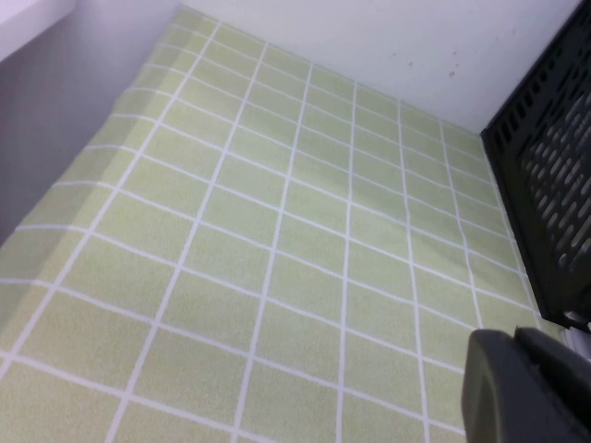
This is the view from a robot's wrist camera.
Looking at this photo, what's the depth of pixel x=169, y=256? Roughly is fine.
30 cm
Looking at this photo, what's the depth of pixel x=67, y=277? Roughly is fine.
27 cm
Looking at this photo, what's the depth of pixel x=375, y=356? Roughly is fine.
31 cm
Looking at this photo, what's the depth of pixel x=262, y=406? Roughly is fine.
26 cm
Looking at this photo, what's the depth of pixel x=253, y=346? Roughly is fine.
28 cm
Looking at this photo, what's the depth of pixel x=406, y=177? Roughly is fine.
48 cm
